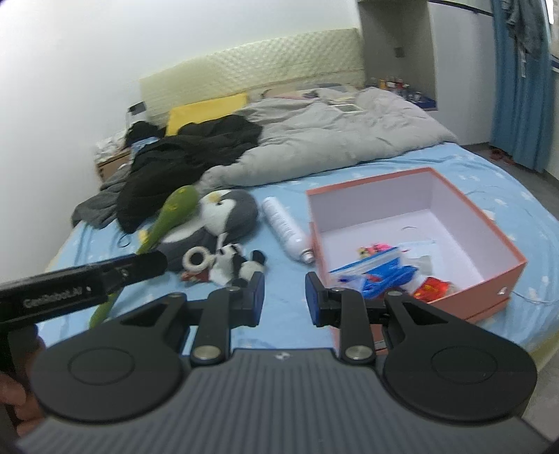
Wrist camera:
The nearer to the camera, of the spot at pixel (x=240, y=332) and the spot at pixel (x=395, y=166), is the spot at pixel (x=240, y=332).
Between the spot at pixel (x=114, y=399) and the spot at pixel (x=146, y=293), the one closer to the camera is the spot at pixel (x=114, y=399).
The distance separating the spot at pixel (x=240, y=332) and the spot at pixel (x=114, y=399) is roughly 415 millimetres.
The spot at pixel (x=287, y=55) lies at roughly 1694 millimetres from the camera.
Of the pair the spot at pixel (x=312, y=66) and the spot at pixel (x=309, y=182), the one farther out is the spot at pixel (x=312, y=66).
